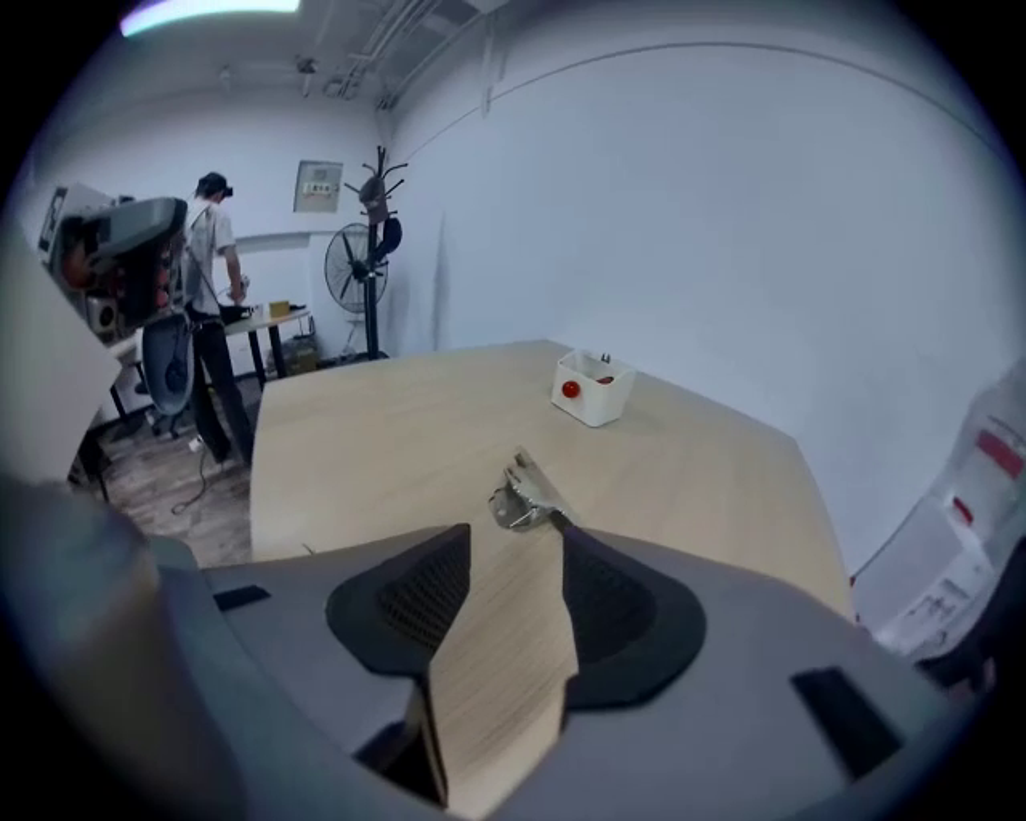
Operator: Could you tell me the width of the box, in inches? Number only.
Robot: 5.7
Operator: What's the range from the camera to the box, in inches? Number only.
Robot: 15.7
